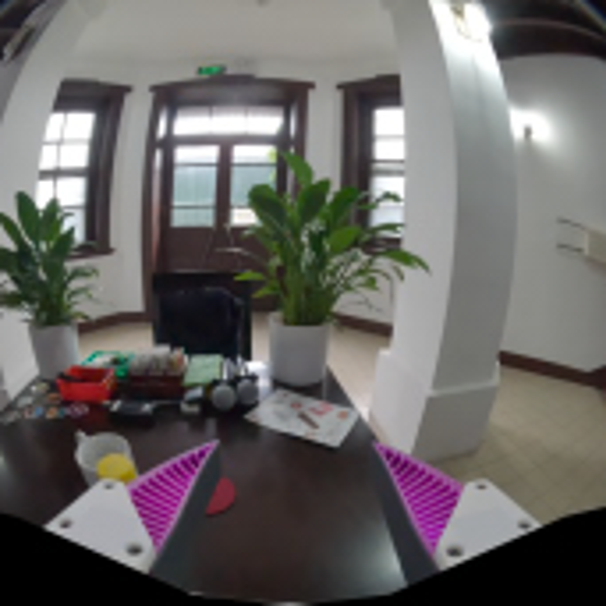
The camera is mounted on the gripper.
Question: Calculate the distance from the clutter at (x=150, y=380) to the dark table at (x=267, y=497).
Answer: 42.7 cm

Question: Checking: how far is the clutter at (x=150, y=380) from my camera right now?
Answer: 66.4 cm

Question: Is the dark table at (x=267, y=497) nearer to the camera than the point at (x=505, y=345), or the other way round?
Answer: the dark table at (x=267, y=497)

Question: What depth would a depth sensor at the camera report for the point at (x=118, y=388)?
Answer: 65.1 cm

